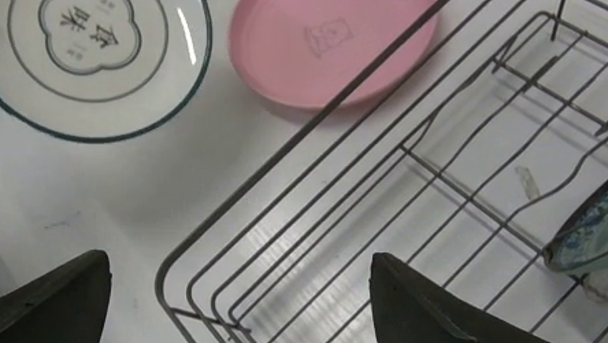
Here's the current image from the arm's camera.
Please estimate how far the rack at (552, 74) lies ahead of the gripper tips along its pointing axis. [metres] Looks like 0.284 m.
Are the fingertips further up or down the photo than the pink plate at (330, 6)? The fingertips are further down in the photo.
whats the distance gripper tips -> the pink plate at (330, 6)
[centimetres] 44.4 cm from the fingertips.
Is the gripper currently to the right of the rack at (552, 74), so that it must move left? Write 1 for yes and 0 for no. 0
